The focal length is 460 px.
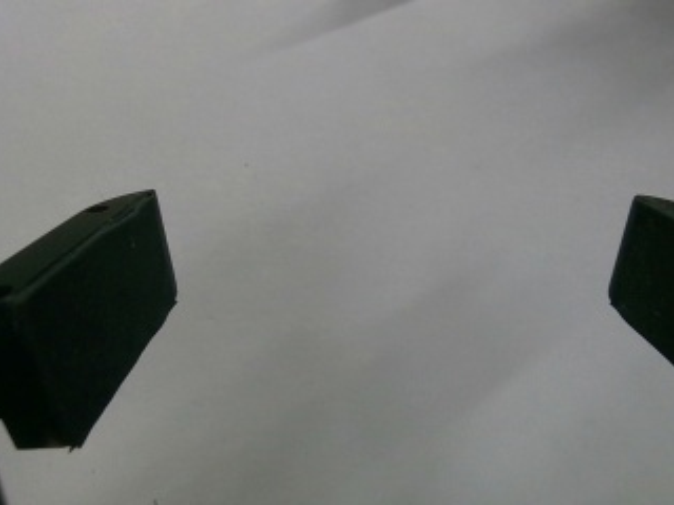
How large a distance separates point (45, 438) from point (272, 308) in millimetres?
109

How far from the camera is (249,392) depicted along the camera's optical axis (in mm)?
156

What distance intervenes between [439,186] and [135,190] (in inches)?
5.23

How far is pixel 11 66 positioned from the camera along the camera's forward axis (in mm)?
248

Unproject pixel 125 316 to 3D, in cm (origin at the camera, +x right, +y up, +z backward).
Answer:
(-3.5, -1.1, -7.8)

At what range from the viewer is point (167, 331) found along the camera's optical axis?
0.551ft

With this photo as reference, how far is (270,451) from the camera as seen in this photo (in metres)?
0.146

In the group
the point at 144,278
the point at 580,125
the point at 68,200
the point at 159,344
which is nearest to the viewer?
the point at 144,278

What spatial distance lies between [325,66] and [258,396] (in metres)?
0.176

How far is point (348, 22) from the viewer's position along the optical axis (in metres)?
0.267

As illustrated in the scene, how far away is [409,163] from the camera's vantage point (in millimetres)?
209

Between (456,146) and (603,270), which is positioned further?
(456,146)

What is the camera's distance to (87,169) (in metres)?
0.209

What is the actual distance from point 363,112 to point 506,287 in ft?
0.366

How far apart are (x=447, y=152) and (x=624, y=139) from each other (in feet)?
0.296

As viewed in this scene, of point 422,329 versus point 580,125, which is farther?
point 580,125

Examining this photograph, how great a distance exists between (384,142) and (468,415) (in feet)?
0.420

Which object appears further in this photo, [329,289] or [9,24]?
[9,24]

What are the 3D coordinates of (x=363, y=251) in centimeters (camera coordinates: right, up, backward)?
(1.1, 0.0, -18.5)

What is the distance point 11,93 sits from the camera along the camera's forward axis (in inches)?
9.32

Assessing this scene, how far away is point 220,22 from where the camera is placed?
0.878 feet

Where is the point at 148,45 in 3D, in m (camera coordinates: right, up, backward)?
(-0.104, 0.115, -0.257)

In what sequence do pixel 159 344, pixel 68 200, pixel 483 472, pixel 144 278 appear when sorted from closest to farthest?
pixel 144 278
pixel 483 472
pixel 159 344
pixel 68 200
